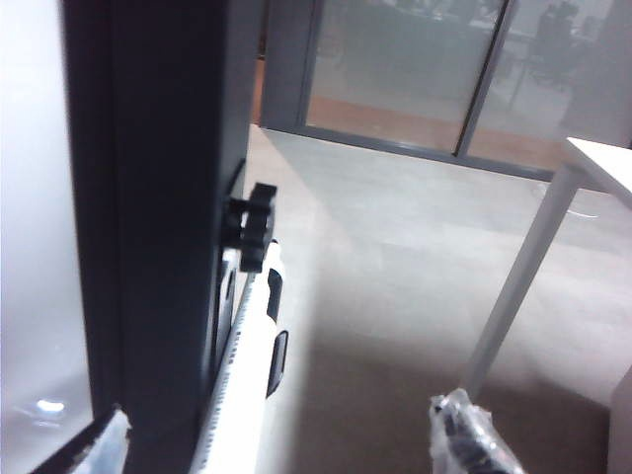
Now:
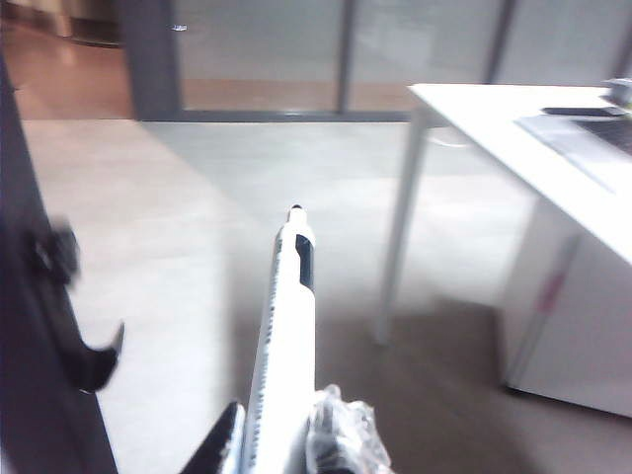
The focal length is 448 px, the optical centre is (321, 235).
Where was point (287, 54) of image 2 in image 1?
[418, 89]
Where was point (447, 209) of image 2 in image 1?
[562, 280]
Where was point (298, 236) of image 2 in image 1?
moved
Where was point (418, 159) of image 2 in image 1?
[561, 217]
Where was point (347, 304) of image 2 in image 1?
[432, 356]
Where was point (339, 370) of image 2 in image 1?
[412, 427]
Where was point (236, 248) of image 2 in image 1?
[328, 268]
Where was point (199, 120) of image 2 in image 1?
[316, 138]
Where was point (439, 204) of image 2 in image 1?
[553, 273]
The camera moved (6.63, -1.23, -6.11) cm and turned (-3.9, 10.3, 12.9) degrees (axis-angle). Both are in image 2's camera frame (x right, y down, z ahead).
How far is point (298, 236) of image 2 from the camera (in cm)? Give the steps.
Match in image 1: it moved, so can't triangulate
Estimated depth ≈ 13.8 cm
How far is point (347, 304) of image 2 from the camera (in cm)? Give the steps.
Match in image 1: (432, 356)
Lens distortion: small
Without the rotation = (432, 356) rotated by (3.9, -10.3, -12.9) degrees = (369, 303)
Shift in x = 369 - 347 = 22 px
Pixels from centre = 369 - 321 = 48 px
Depth = (focal length * move right - pixels from centre * move ahead) / shift = (448 * 6.63 - 48 * (-6.11)) / 22 = (2970.24 - (-293.28)) / 22 = 3263.52 / 22 = 148.3 cm
